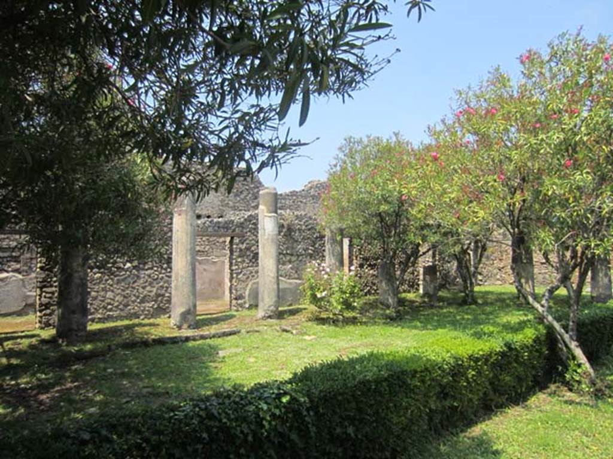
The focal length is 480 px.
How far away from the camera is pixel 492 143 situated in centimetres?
649

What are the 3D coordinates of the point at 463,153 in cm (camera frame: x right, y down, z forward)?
(225, -109, 689)

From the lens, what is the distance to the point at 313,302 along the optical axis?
39.4ft

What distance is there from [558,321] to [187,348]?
21.0 feet

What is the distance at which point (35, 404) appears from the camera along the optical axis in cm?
584

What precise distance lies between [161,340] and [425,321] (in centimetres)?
658

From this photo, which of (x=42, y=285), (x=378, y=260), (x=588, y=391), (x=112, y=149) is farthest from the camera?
(x=378, y=260)

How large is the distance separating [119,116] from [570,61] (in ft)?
17.9

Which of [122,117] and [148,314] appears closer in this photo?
[122,117]

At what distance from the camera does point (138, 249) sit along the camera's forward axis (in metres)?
9.26

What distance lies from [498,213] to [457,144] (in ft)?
3.97

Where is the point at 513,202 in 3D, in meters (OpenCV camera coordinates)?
(2.71, -0.36, 6.30)

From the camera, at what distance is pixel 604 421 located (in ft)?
17.9

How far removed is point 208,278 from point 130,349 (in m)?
8.87

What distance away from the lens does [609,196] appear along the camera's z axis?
18.6ft

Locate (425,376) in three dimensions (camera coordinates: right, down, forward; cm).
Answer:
(119, 148, 482)

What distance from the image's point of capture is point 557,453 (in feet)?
15.0

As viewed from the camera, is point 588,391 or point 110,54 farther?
point 588,391

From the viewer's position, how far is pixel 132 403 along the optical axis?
18.5 ft

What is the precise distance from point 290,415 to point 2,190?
14.1ft

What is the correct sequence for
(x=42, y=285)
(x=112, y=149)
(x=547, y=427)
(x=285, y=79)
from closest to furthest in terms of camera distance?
(x=285, y=79) < (x=112, y=149) < (x=547, y=427) < (x=42, y=285)

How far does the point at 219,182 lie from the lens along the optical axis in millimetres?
3443
